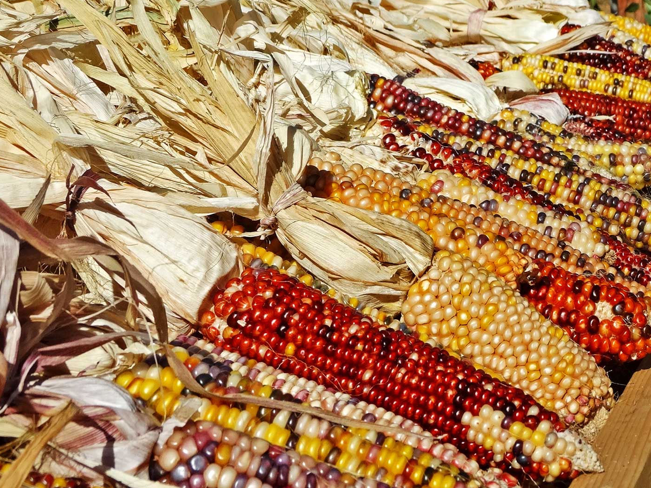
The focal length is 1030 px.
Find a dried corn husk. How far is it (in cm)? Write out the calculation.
Location: (160, 243)
Edge pixels: (91, 197), (215, 282)
Size in pixels = sqrt((215 - 91)^2 + (282 - 197)^2) = 150 px
Real size: about 7.9 cm
Distance = focal length * real size / size in pixels = 1030 * 7.9 / 150 = 54.2 cm
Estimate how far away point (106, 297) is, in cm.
52.4
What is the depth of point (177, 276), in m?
0.538
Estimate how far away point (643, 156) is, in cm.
68.9
